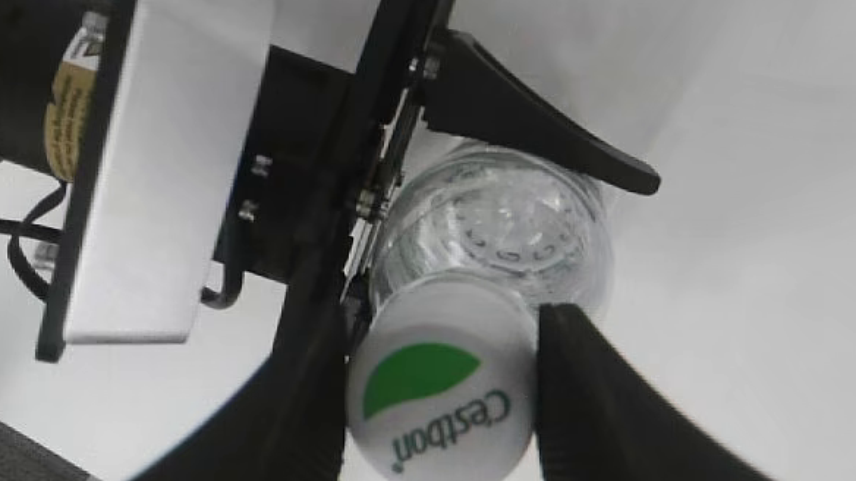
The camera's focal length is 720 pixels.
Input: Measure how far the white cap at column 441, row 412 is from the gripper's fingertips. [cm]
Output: Roughly 1.5 cm
